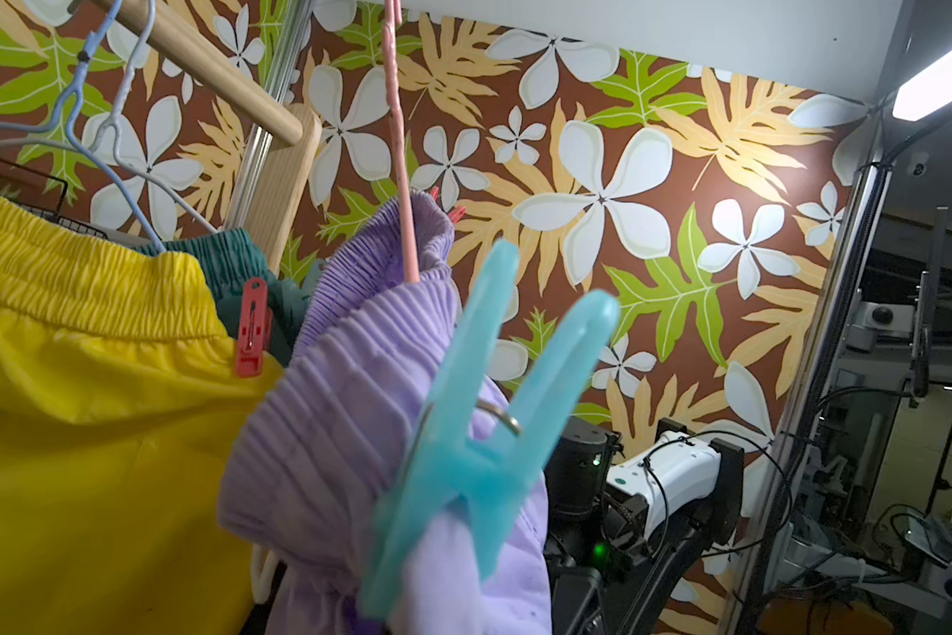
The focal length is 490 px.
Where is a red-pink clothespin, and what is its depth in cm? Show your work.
Position in the image: (257, 317)
Edge pixels: (248, 378), (261, 277)
Size in the image = √((261 − 248)² + (378 − 277)²) = 102 px
True size ≈ 5.6 cm
Depth = focal length × true size ÷ size in the image = 490 × 5.6 ÷ 102 = 26.9 cm
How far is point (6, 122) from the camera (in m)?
0.55
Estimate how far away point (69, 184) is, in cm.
63.5
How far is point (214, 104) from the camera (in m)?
0.83
